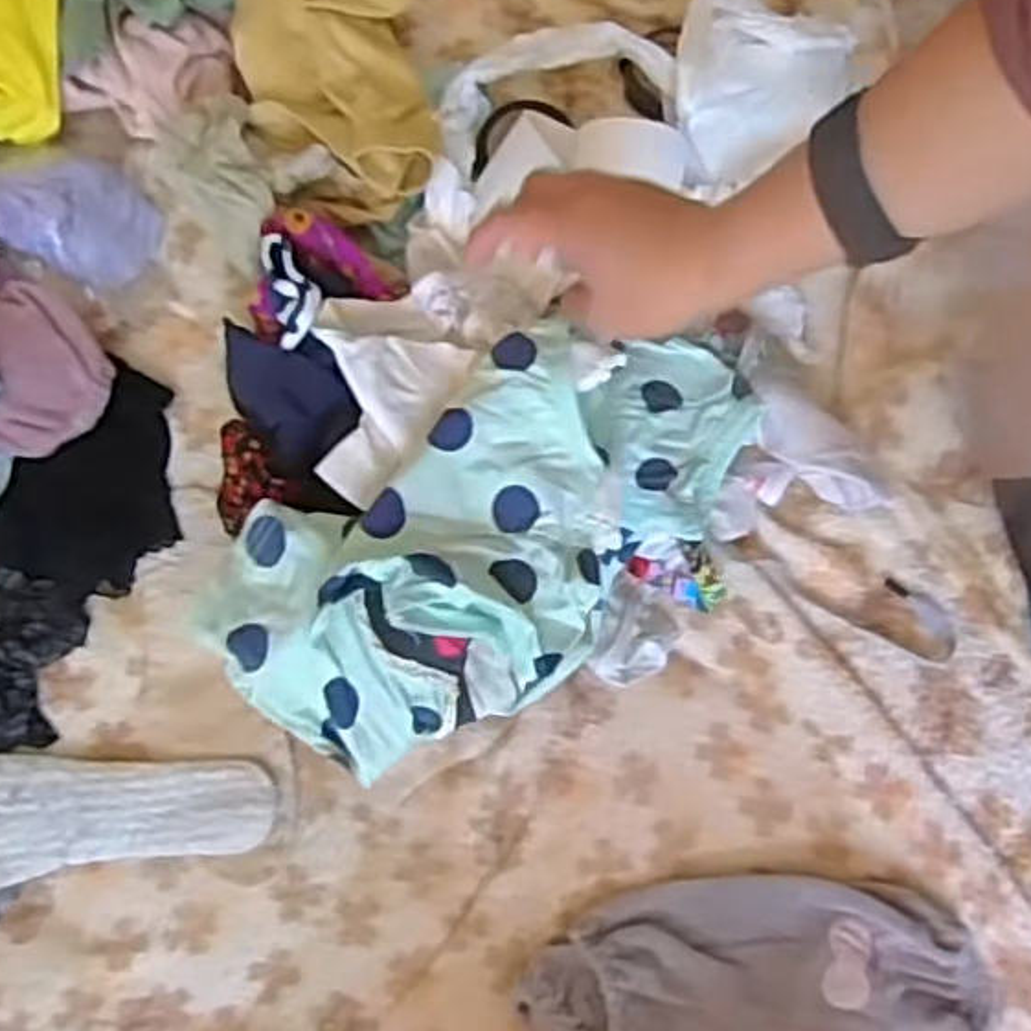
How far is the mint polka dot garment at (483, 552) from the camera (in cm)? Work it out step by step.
Opposite edges: (258, 714), (747, 376)
Physical size ≈ 33.5 cm
Apparent size = √((747 − 258)² + (714 − 376)²) = 594 px
Focal length ≈ 1100 px
Depth = focal length × physical size ÷ apparent size = 1100 × 33.5 ÷ 594 = 62.0 cm
